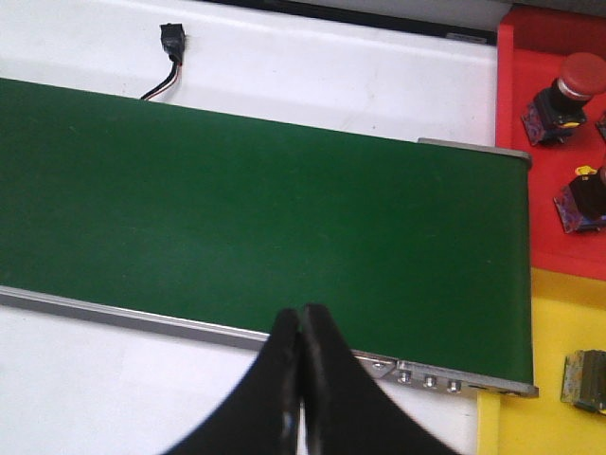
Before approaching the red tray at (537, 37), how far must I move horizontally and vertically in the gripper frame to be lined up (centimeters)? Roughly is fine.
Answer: right by 21 cm, up by 7 cm
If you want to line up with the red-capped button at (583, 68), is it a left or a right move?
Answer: right
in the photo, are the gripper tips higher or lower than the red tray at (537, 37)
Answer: lower
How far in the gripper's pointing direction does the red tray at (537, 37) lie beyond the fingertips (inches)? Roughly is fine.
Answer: 14 in
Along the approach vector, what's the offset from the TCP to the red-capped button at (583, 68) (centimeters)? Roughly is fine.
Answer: 26 cm
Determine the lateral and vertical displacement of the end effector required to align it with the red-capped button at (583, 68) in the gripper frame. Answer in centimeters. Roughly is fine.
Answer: right by 20 cm, up by 5 cm
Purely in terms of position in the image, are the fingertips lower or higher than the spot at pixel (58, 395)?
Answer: higher
